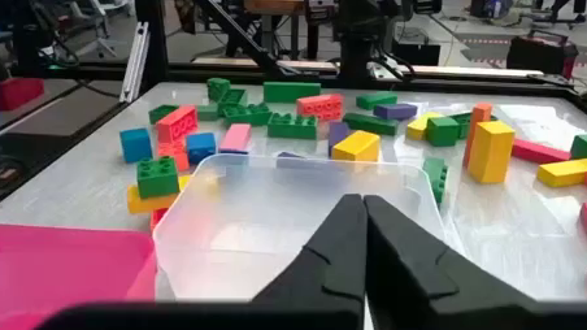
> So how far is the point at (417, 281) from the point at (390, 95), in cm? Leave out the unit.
62.6
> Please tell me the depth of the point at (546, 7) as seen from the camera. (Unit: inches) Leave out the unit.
175.5
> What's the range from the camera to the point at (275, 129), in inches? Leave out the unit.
21.9
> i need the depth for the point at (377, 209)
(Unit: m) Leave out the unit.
0.094
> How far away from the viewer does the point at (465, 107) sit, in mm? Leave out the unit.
661
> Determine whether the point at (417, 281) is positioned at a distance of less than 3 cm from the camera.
no
